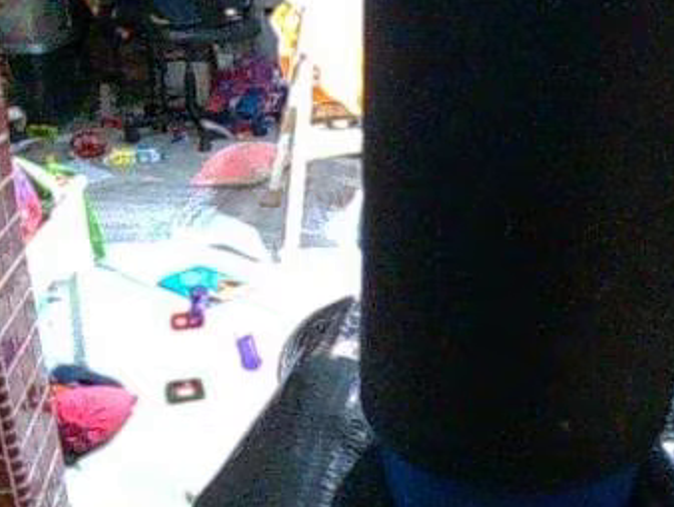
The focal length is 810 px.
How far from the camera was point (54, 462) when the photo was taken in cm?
117.8

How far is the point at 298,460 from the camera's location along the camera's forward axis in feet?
0.201

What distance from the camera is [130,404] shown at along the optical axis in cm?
156.1

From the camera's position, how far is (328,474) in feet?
0.198

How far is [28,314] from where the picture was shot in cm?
109.7

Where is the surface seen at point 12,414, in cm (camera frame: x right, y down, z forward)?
(-39.0, 19.5, 100.4)

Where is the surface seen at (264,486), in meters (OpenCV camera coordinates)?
(-0.005, 0.017, 0.060)

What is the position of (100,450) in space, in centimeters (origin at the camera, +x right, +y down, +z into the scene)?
(-42.2, 35.5, 147.7)

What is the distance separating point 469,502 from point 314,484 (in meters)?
0.012

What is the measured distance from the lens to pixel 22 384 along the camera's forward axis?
1054 mm

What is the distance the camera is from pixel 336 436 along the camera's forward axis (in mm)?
63

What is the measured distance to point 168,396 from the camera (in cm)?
163.5

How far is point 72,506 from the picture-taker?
134.1 cm
